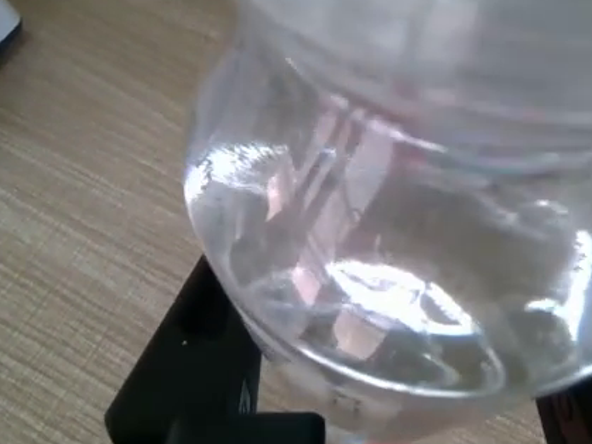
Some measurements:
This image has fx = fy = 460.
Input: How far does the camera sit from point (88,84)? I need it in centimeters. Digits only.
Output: 23.8
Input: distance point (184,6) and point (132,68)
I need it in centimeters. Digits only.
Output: 4.5
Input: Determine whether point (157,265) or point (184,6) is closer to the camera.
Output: point (157,265)
